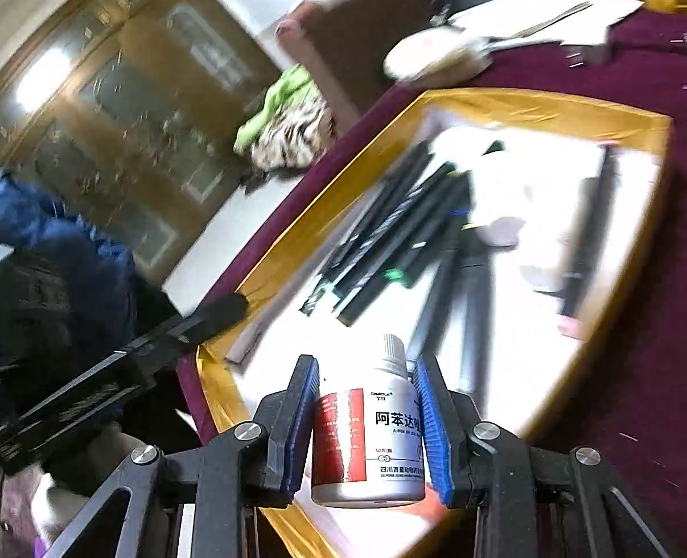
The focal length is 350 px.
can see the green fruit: no
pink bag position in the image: not in frame
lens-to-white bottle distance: 3 inches
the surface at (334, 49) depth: 45 inches
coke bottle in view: no
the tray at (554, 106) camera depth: 8 inches
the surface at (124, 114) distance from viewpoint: 88 inches
